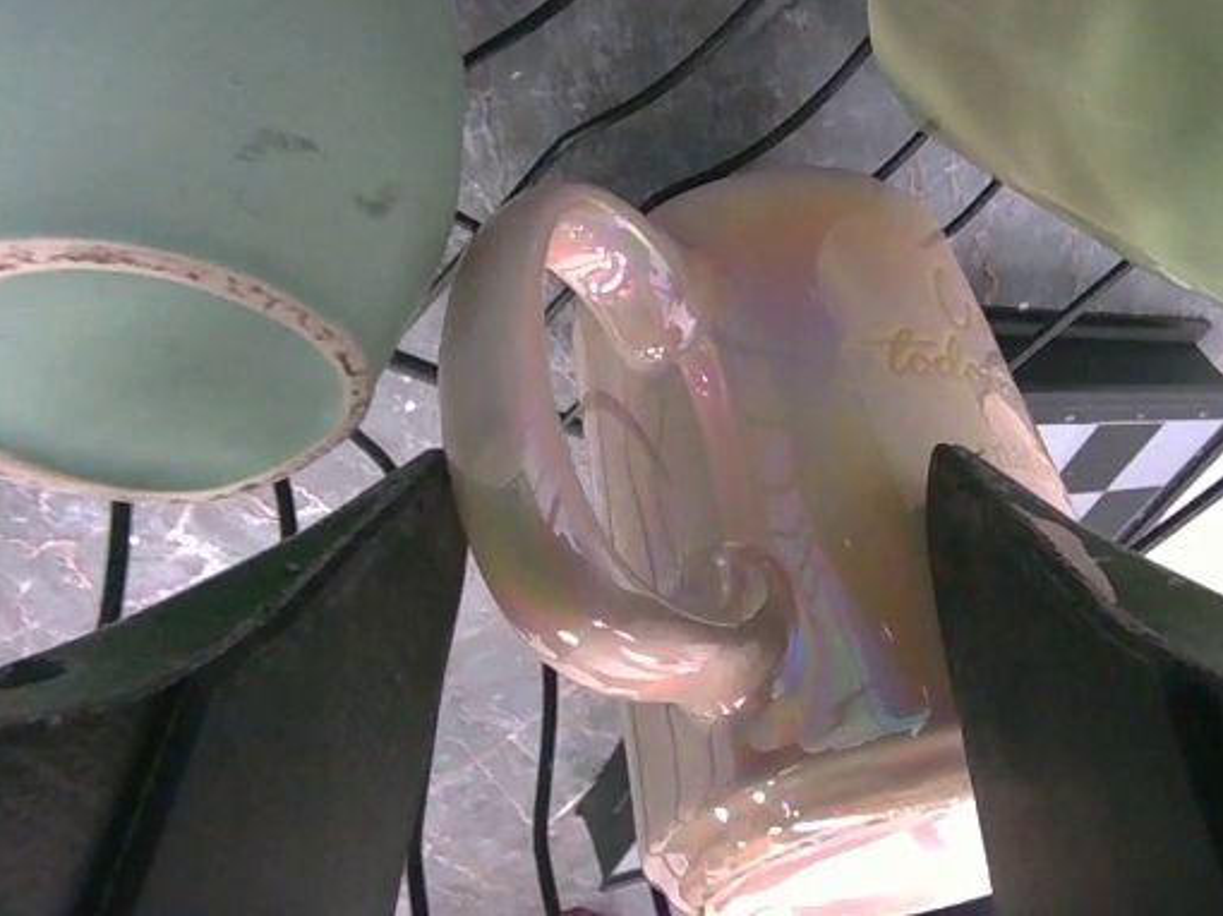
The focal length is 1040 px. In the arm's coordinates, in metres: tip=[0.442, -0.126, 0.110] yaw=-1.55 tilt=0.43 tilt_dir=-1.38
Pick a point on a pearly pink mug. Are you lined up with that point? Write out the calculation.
Pearly pink mug: at (751, 389)
Where the gripper would land: (691, 472)
Gap right in the picture ≈ 0.014 m
Gap up in the picture ≈ 0.002 m
Picture right, in the arm's axes = (cos(yaw), sin(yaw)) = (cos(-1.55), sin(-1.55)) = (0.021, -1.000)
Picture up, in the arm's axes = (-sin(yaw), cos(yaw)) = (1.000, 0.021)
Move = gap right · picture right + gap up · picture up = 0.014 · (0.021, -1.000) + 0.002 · (1.000, 0.021) = (0.002, -0.014) m
Goal = tip + move = (0.442, -0.126) + (0.002, -0.014) = (0.444, -0.140) m
Distance to move = √(0.002² + (-0.014)²) = 0.014 m
Lined up (within 0.02 m)? 0.014 < 0.02, so yes
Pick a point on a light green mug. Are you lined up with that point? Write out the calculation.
Light green mug: at (1207, 29)
Where the gripper would land: (691, 472)
Gap right in the picture ≈ 0.066 m
Gap up in the picture ≈ 0.058 m
Picture right, in the arm's axes = (cos(yaw), sin(yaw)) = (cos(-1.55), sin(-1.55)) = (0.021, -1.000)
Picture up, in the arm's axes = (-sin(yaw), cos(yaw)) = (1.000, 0.021)
Move = gap right · picture right + gap up · picture up = 0.066 · (0.021, -1.000) + 0.058 · (1.000, 0.021) = (0.059, -0.065) m
Goal = tip + move = (0.442, -0.126) + (0.059, -0.065) = (0.501, -0.191) m
Distance to move = √(0.059² + (-0.065)²) = 0.088 m
Lined up (within 0.02 m)? 0.088 ≥ 0.02, so no
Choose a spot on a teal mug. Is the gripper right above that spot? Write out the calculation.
Teal mug: at (128, 77)
Where the gripper would land: (691, 472)
Gap right in the picture ≈ -0.050 m
Gap up in the picture ≈ 0.067 m
Picture right, in the arm's axes = (cos(yaw), sin(yaw)) = (cos(-1.55), sin(-1.55)) = (0.021, -1.000)
Picture up, in the arm's axes = (-sin(yaw), cos(yaw)) = (1.000, 0.021)
Move = gap right · picture right + gap up · picture up = -0.050 · (0.021, -1.000) + 0.067 · (1.000, 0.021) = (0.066, 0.051) m
Goal = tip + move = (0.442, -0.126) + (0.066, 0.051) = (0.508, -0.075) m
Distance to move = √(0.066² + 0.051²) = 0.083 m
Lined up (within 0.02 m)? 0.083 ≥ 0.02, so no
